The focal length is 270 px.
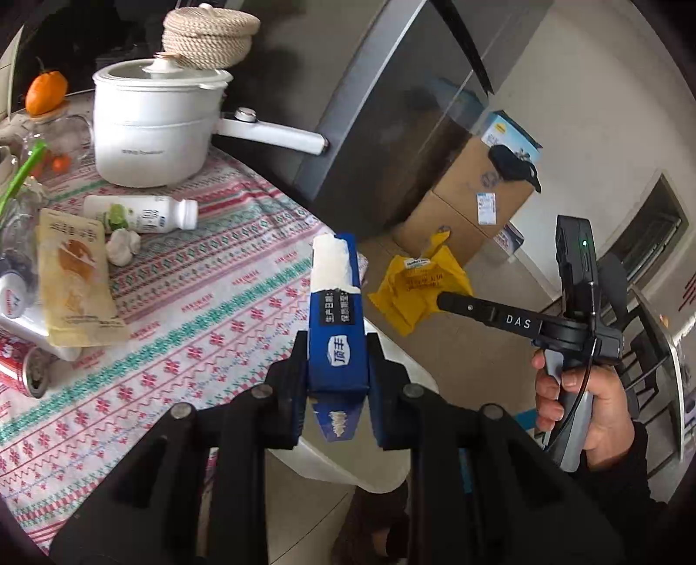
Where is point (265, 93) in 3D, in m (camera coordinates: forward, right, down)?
(0.537, -0.176, -0.446)

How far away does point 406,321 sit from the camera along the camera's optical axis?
0.270 m

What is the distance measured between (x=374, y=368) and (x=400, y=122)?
0.616 metres

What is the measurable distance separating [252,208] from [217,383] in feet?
0.901

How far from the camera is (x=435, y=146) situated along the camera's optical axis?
82.7 cm

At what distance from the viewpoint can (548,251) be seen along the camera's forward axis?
6.573 ft

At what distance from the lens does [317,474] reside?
0.337 metres

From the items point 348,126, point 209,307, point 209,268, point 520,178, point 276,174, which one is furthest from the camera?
point 520,178

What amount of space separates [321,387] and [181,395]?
181 mm

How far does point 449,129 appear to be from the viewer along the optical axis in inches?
31.43

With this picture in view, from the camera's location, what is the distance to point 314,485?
41.9 cm

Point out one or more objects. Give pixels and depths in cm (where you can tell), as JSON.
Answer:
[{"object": "glossy white electric pot", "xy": [152, 126], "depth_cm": 24.8}, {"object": "patterned tablecloth", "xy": [209, 304], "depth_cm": 26.9}, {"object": "crumpled tissue wad", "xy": [122, 245], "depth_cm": 23.2}, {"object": "red drink can", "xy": [24, 370]}, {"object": "slim blue carton", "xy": [337, 313], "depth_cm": 11.2}, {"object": "flat tan pouch", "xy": [72, 283]}]

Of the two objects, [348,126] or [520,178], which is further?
[520,178]

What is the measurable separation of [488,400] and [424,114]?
976 mm

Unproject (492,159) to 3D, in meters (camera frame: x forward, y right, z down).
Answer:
(0.808, 0.578, -0.424)

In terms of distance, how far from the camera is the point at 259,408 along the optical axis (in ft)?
0.231

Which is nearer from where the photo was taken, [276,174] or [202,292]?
[202,292]

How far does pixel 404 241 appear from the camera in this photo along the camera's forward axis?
1.161 metres
